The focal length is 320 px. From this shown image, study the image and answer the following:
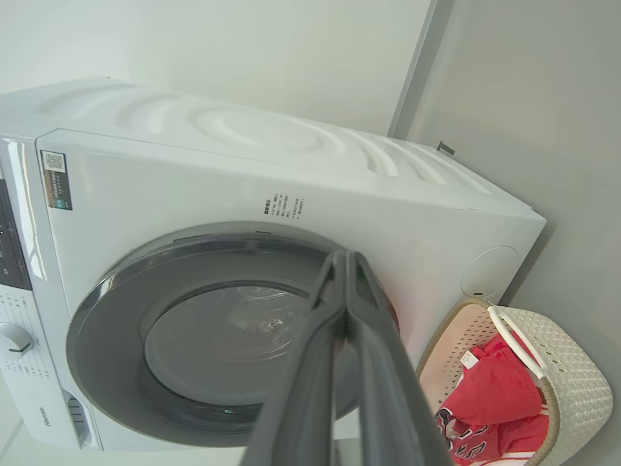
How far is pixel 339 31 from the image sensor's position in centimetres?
72.5

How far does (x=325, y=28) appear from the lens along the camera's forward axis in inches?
28.30

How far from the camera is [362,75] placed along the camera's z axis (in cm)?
78.2

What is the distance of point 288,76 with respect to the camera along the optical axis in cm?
77.3

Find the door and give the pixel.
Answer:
[108, 330]

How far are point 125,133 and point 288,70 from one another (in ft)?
1.832

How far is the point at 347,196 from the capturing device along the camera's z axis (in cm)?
30.2

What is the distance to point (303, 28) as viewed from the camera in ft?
2.362

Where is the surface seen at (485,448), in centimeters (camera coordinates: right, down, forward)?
(22.3, 27.5, 38.0)

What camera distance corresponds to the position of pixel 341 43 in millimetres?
739

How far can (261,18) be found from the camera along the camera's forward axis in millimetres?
718

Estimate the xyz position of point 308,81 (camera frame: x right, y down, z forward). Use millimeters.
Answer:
(-4, -373, 778)

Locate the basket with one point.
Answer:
(581, 382)
